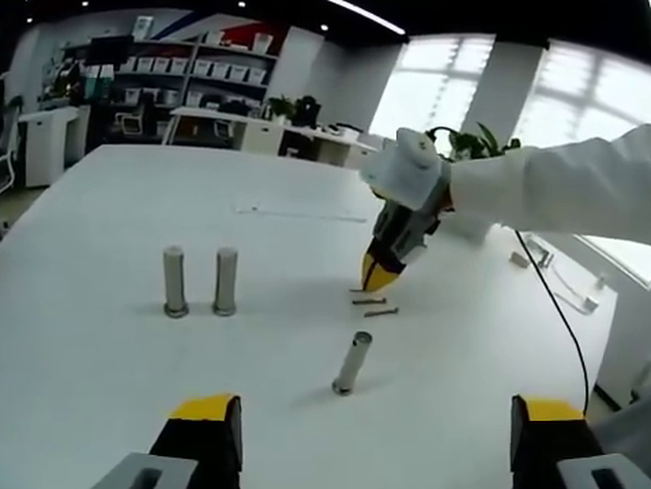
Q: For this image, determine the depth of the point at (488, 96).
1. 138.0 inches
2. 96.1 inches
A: 2
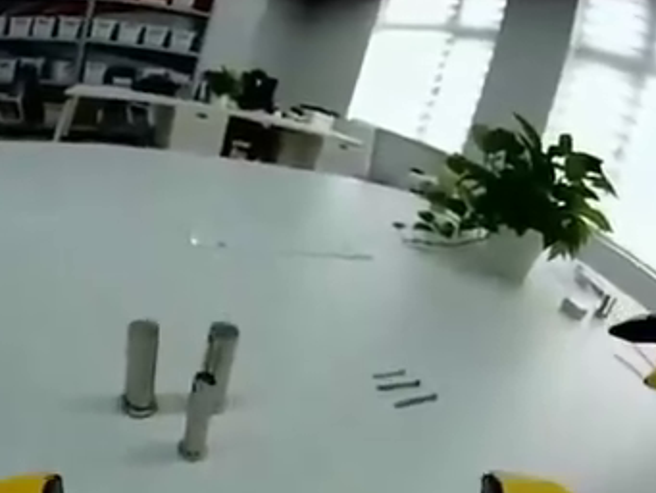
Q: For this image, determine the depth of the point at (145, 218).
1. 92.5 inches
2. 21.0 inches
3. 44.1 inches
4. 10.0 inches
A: 2
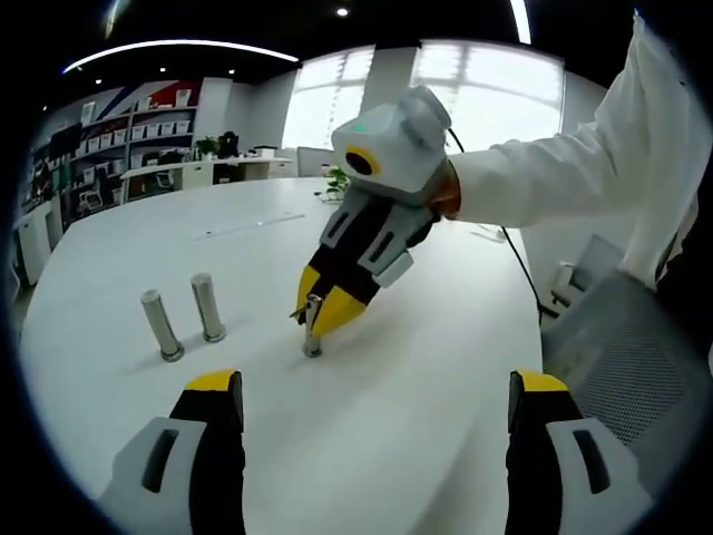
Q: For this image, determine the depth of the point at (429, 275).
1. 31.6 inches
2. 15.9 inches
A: 2
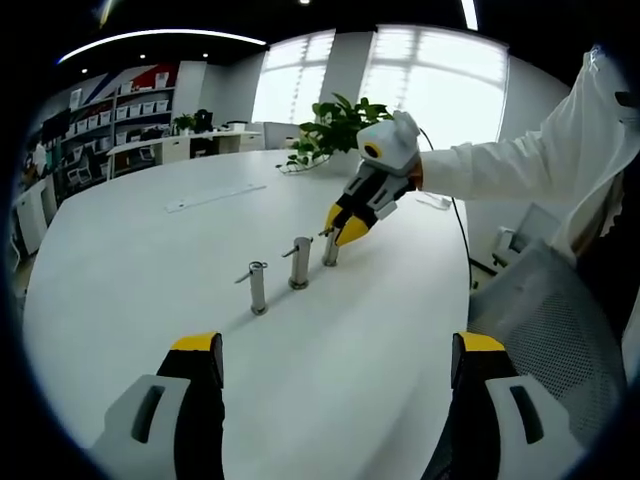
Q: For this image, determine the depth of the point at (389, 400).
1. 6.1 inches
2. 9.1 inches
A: 1
